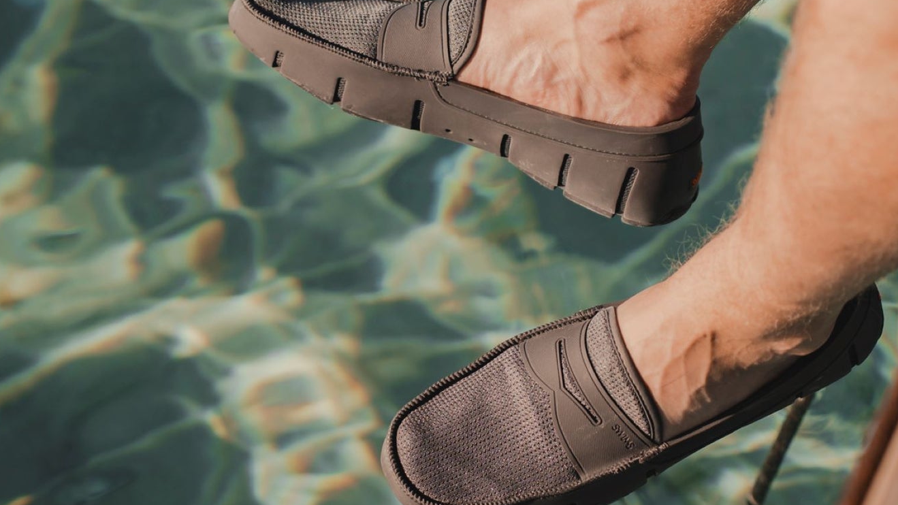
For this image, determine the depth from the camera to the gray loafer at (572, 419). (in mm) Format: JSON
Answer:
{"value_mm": 1132}
